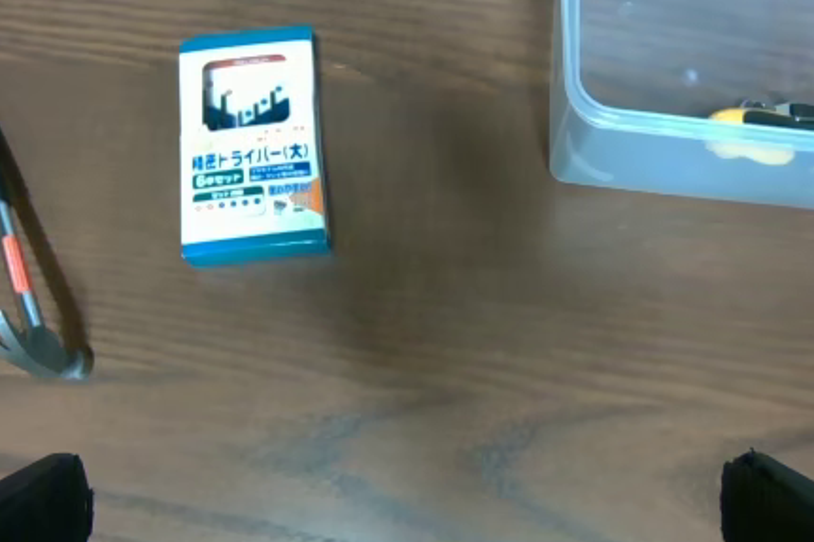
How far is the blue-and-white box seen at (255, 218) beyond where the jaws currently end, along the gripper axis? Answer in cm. About 23.1 centimeters, forward only.
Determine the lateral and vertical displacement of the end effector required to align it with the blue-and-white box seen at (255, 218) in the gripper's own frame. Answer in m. It's 0.089 meters left and 0.048 meters down.
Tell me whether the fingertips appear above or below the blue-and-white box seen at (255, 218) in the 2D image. The fingertips appear below the blue-and-white box seen at (255, 218) in the 2D image.
